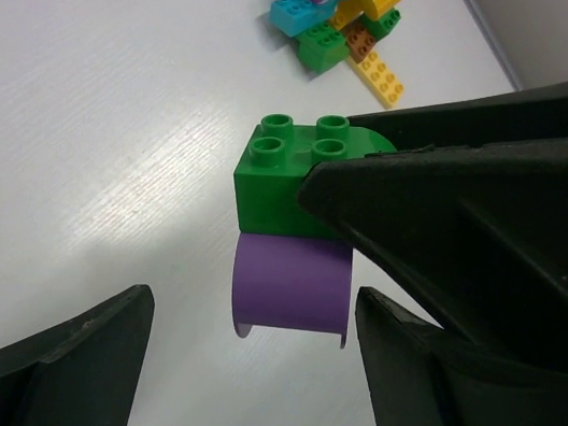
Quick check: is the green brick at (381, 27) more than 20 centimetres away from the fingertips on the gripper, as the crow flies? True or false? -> true
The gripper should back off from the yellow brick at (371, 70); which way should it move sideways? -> left
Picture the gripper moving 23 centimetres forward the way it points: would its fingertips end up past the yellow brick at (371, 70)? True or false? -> false
